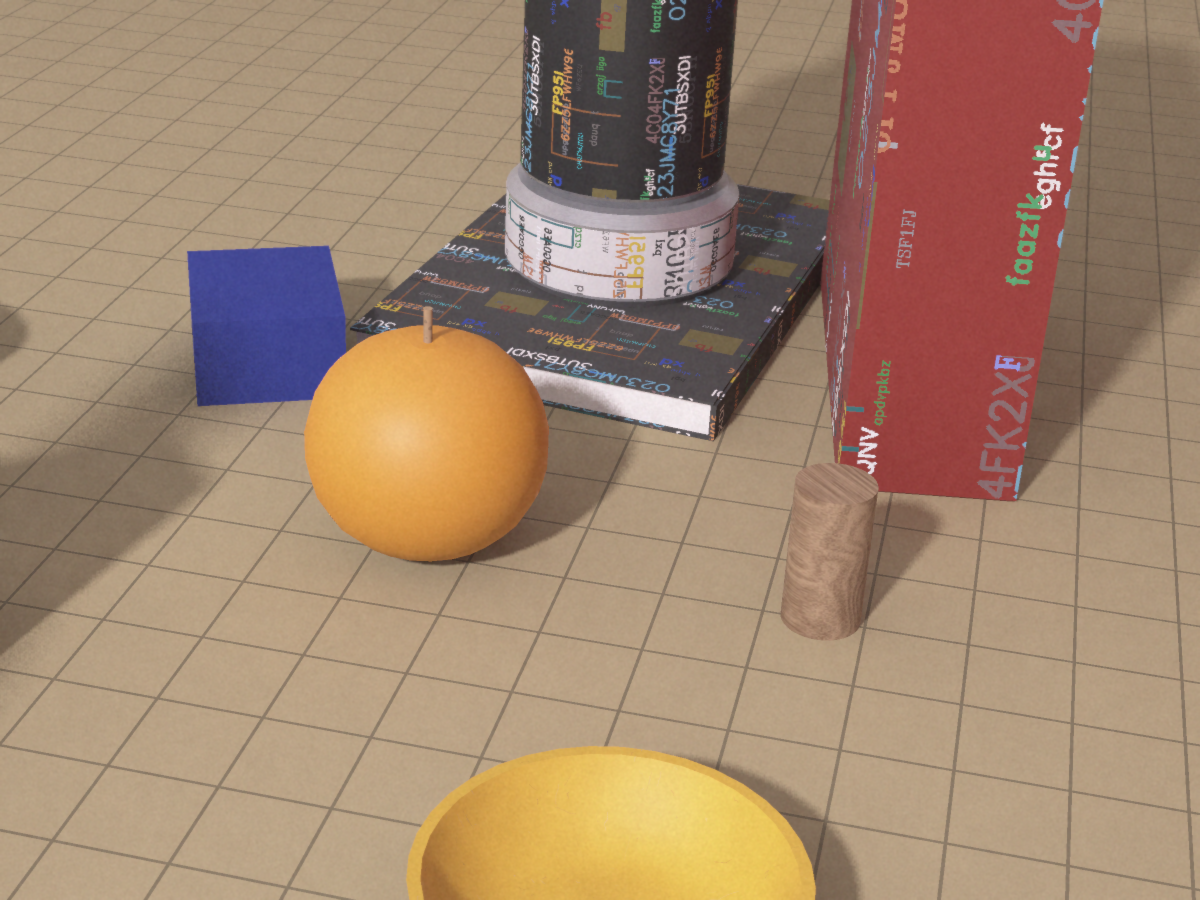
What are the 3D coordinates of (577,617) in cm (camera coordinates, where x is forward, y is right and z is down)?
(54.3, -0.6, 4.7)

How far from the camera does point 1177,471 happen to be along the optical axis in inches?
24.94

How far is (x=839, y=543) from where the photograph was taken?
523 mm

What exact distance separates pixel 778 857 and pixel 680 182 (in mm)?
307

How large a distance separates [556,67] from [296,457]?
0.531ft

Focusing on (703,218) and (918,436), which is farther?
(703,218)

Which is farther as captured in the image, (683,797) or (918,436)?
(918,436)

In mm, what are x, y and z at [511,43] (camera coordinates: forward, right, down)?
(1002, -46, -209)

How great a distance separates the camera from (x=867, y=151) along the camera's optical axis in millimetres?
591

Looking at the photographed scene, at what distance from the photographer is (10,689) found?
502mm

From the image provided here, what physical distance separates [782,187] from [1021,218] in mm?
283

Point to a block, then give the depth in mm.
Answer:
(264,323), 632 mm

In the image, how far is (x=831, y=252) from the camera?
0.707m

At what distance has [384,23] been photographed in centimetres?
102.2

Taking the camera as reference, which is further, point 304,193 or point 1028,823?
point 304,193

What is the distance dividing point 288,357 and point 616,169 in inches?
5.11

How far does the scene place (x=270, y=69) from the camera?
3.109ft

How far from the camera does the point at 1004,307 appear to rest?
22.78 inches
